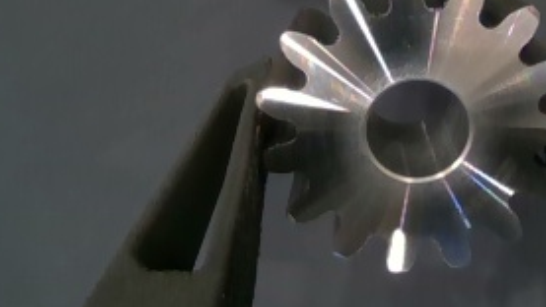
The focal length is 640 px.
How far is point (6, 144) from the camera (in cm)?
19.0
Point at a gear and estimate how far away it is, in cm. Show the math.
Pixel: (440, 130)
Opposite edges: (389, 4), (465, 262)
Apparent size = sqrt((465 - 389)^2 + (262 - 4)^2) = 269 px
Actual size: about 4.4 cm
Distance from the camera = focal length * actual size / apparent size = 640 * 4.4 / 269 = 10.5 cm
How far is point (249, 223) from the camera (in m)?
0.090
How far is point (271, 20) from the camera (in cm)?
17.8
